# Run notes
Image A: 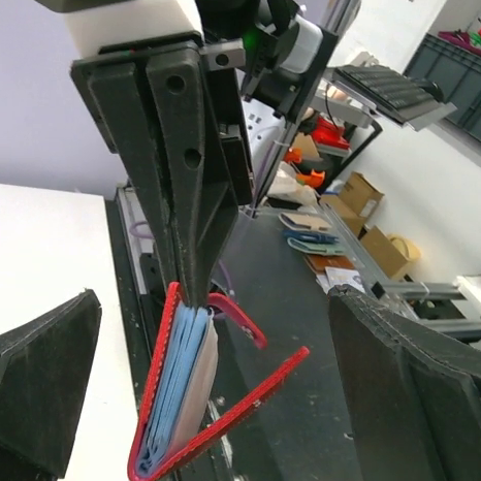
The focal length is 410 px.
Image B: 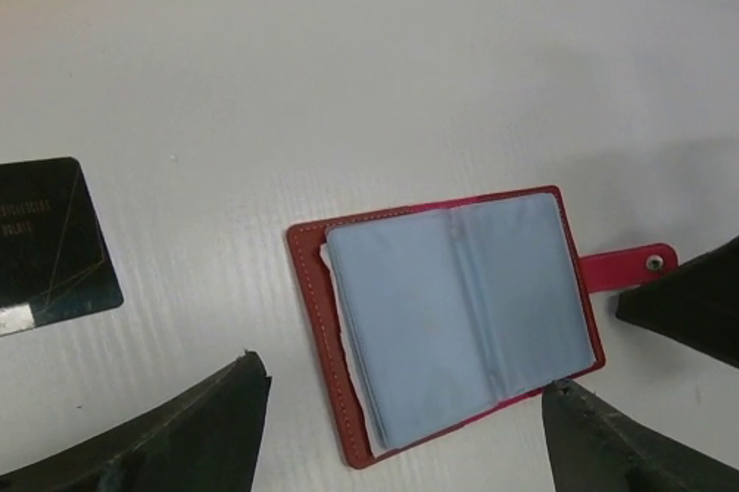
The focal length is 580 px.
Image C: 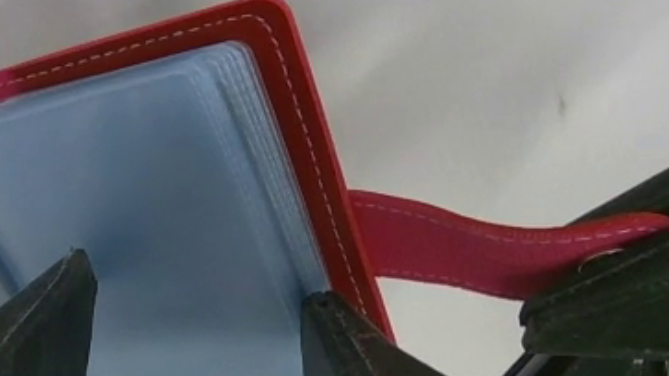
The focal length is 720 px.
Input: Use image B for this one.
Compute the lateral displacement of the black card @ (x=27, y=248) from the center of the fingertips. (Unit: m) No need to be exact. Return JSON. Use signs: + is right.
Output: {"right_m": -0.12}
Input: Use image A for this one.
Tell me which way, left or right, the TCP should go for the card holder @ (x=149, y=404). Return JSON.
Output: {"value": "left"}
